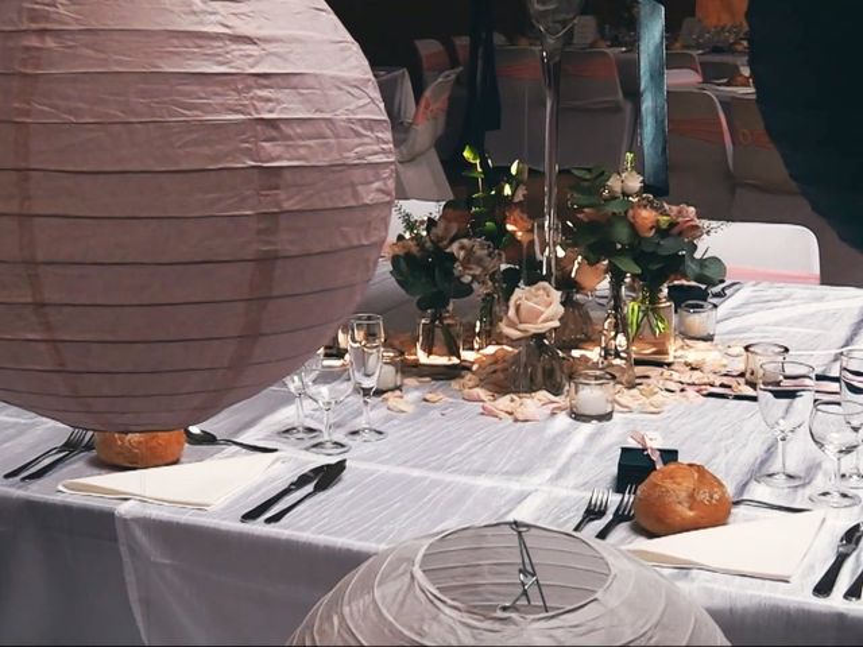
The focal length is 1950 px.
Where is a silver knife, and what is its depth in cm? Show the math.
Location: (286, 491)
Edge pixels: (242, 520), (343, 458)
Size in the image = √((343 − 242)² + (520 − 458)²) = 119 px
Real size ≈ 13.5 cm
Depth = focal length × real size ÷ size in the image = 1950 × 13.5 ÷ 119 = 221.2 cm
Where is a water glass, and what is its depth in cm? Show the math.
Location: (785, 410)
Edge pixels: (780, 487), (788, 360)
Size in the image = √((788 − 780)² + (487 − 360)²) = 127 px
Real size ≈ 15.3 cm
Depth = focal length × real size ÷ size in the image = 1950 × 15.3 ÷ 127 = 234.9 cm
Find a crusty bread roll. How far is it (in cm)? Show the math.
Location: (681, 499)
Edge pixels: (635, 504), (728, 495)
Size in the image = √((728 − 635)² + (504 − 495)²) = 93 px
Real size ≈ 10.0 cm
Depth = focal length × real size ÷ size in the image = 1950 × 10.0 ÷ 93 = 209.7 cm
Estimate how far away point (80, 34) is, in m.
1.245
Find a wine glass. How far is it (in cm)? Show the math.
Location: (366, 367)
Edge pixels: (366, 314), (367, 441)
Size in the image = √((367 − 366)² + (441 − 314)²) = 127 px
Real size ≈ 15.5 cm
Depth = focal length × real size ÷ size in the image = 1950 × 15.5 ÷ 127 = 238.0 cm
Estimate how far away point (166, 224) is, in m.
1.238
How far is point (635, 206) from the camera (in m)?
2.586
